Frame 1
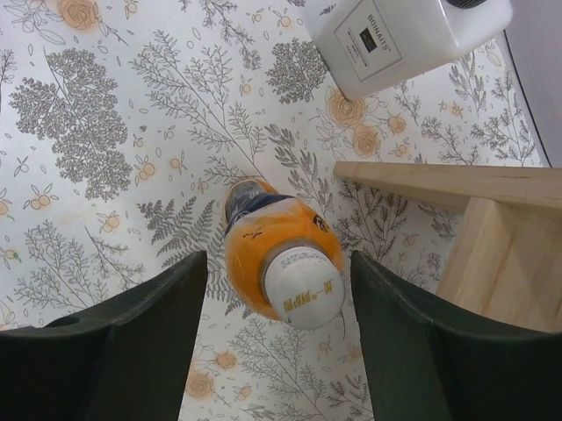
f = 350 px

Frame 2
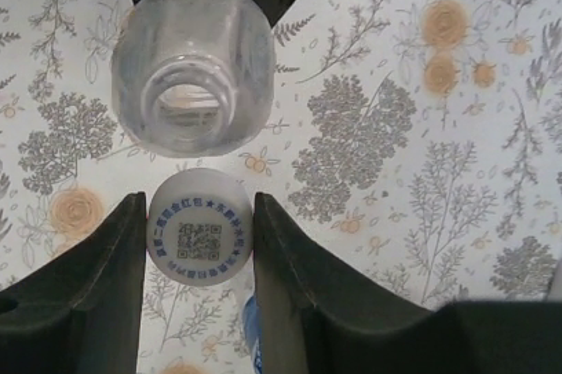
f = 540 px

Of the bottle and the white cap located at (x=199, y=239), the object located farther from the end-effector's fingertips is the bottle.
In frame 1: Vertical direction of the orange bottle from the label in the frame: down
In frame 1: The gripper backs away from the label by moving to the left.
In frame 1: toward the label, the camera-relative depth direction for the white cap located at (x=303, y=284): farther
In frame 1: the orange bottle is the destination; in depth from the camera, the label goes closer
